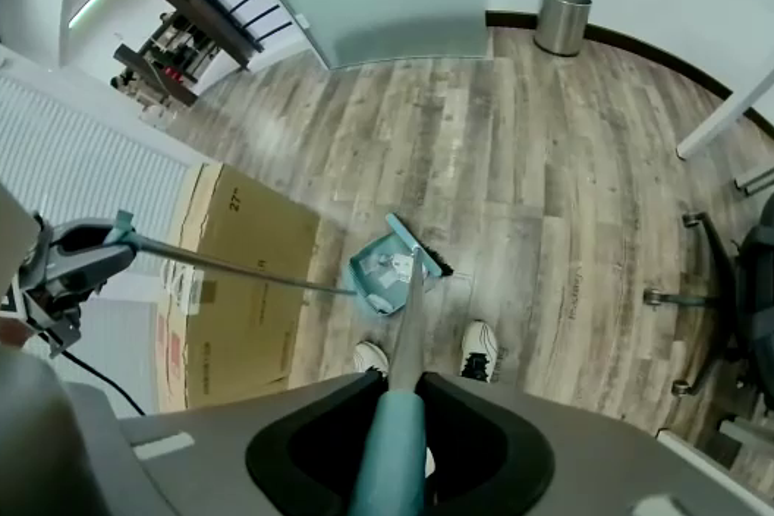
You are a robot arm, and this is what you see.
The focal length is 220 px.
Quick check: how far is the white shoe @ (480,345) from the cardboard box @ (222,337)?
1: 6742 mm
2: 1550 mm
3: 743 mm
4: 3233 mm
3
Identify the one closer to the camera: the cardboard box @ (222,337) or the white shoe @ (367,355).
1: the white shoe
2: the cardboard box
2
